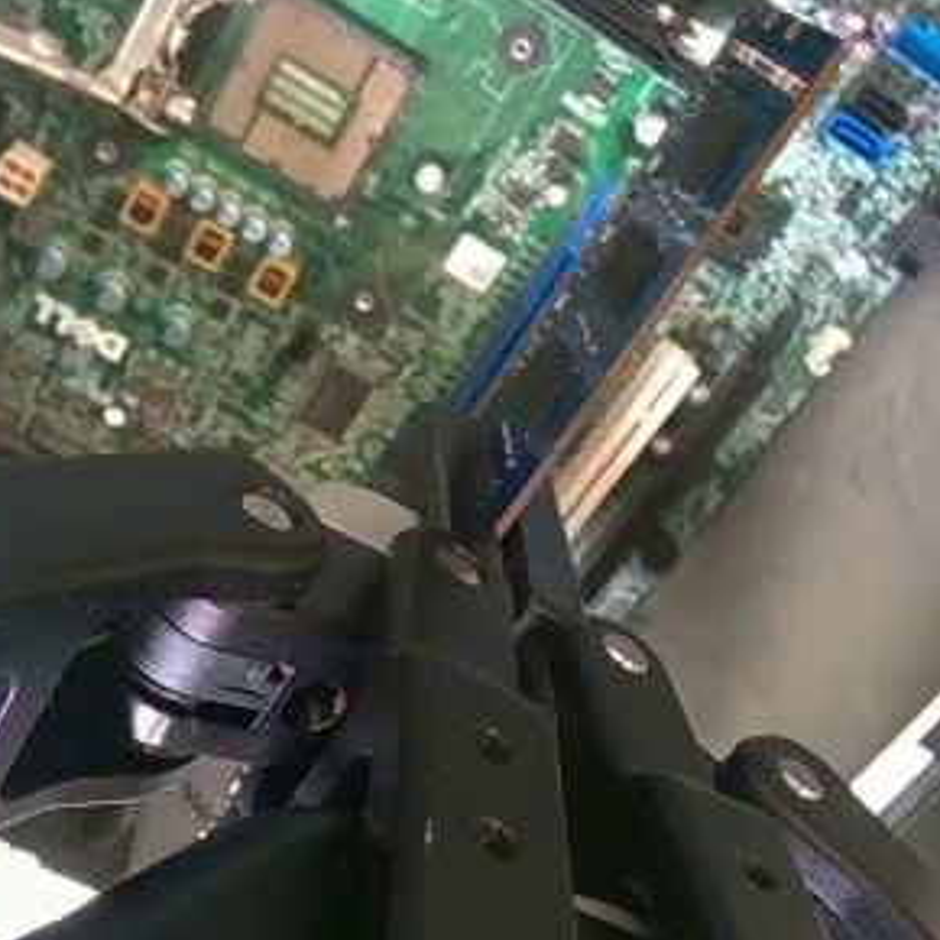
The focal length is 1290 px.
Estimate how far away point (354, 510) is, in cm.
13.4
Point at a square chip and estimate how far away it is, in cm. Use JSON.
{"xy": [312, 92], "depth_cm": 31.5}
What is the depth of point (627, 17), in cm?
30.4
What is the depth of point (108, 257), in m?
0.335
